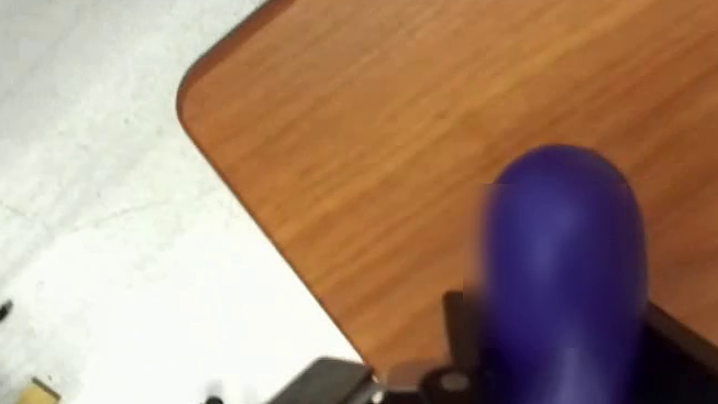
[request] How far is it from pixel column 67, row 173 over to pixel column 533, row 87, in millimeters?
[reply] 986 mm
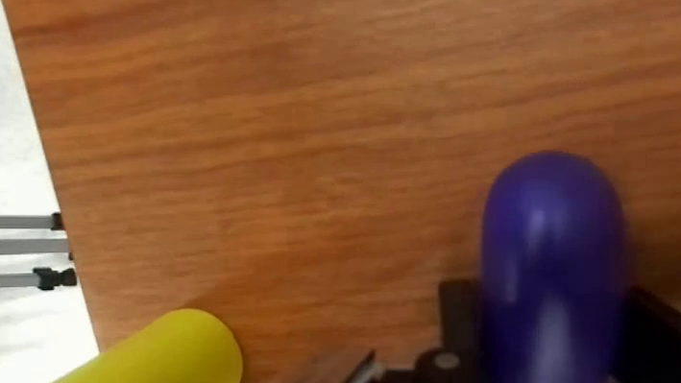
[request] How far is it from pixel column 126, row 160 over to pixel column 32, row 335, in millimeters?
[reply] 1194 mm
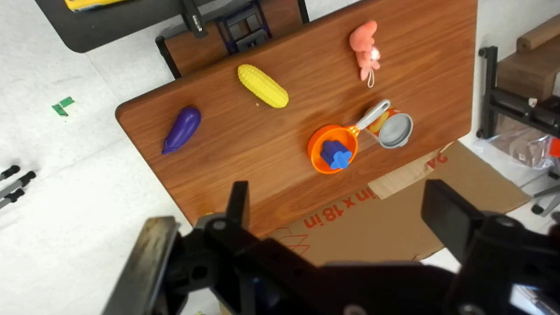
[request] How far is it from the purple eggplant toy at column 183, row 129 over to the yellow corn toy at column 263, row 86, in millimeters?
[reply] 131 mm
